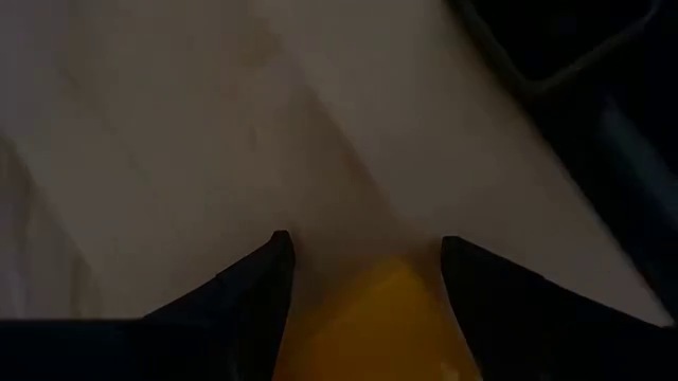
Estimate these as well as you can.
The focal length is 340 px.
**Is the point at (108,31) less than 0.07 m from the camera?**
no

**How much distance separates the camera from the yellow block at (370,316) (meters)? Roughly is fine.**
~0.11 m

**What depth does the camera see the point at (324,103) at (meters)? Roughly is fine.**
~0.11 m

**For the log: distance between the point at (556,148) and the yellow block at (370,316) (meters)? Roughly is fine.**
~0.08 m

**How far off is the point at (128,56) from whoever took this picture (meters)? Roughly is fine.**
~0.11 m

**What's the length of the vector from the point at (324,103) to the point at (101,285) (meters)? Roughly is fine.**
~0.09 m

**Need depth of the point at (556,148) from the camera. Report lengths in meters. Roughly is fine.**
~0.11 m

